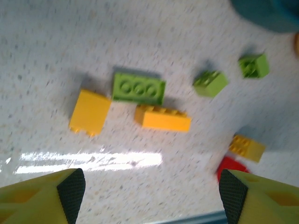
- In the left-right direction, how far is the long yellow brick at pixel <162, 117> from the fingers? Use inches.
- 0.5 in right.
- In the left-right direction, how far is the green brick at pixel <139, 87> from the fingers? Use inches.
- 0.6 in left.
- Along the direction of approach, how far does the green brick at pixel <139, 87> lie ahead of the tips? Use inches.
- 5.4 in.
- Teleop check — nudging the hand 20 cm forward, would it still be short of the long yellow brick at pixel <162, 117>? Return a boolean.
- False
